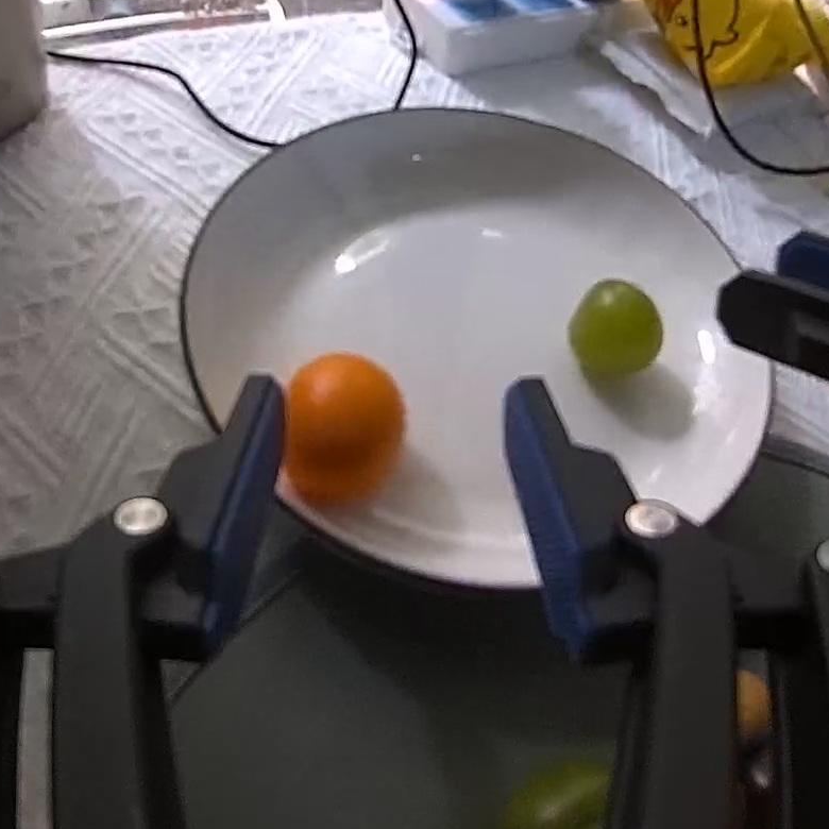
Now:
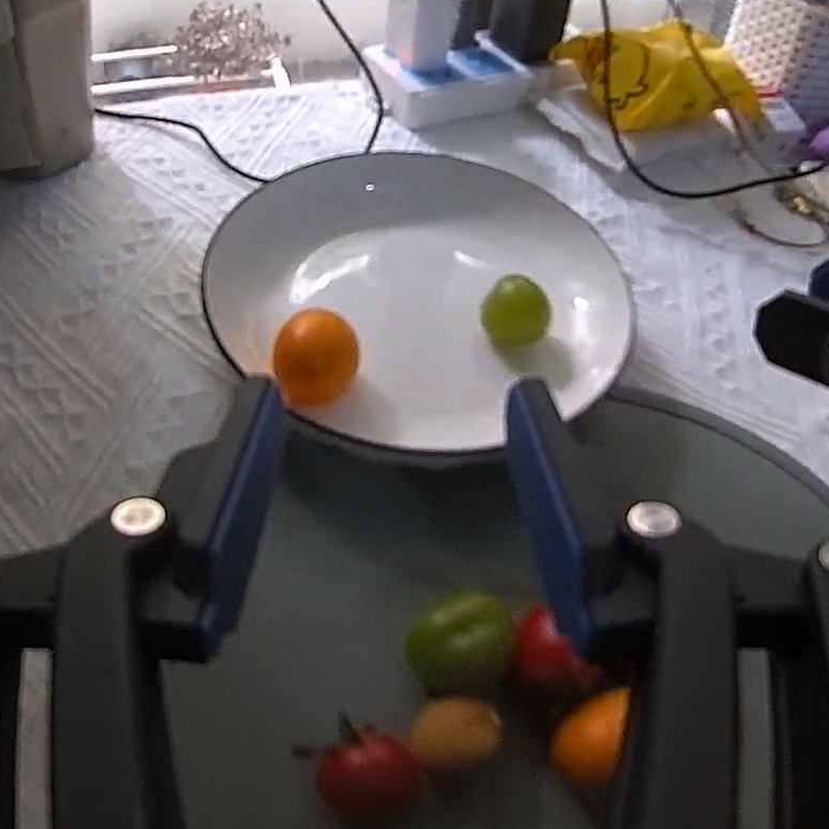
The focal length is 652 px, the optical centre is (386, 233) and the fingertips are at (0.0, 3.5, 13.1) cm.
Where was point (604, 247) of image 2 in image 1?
[715, 238]
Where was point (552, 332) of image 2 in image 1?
[662, 358]
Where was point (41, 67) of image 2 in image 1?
out of view
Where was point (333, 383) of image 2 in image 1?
[369, 471]
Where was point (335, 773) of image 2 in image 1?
out of view
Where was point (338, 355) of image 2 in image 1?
[375, 431]
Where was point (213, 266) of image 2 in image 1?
[199, 268]
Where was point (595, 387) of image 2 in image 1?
[740, 447]
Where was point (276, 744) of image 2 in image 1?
out of view
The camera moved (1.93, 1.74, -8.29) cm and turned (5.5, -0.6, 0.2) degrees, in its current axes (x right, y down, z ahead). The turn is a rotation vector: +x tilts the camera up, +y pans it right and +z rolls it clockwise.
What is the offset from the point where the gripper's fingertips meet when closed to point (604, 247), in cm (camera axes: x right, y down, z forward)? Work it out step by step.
Same point in image 1: (715, 238)
Lens distortion: too large to triangulate
Estimated depth: about 28.7 cm
Right of the camera: about 10.0 cm
Down from the camera: about 0.6 cm
Offset = (right, down, depth) - fingertips = (10.0, 0.6, 28.7) - (0.0, 3.5, 13.1) = (10.0, -2.9, 15.6) cm
Between the fingers? no
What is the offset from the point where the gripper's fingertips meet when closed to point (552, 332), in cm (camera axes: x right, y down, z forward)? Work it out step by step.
Same point in image 1: (662, 358)
Lens distortion: too large to triangulate
Estimated depth: about 27.6 cm
Right of the camera: about 7.2 cm
Down from the camera: about 4.3 cm
Offset = (right, down, depth) - fingertips = (7.2, 4.3, 27.6) - (0.0, 3.5, 13.1) = (7.2, 0.8, 14.5) cm
Between the fingers? no
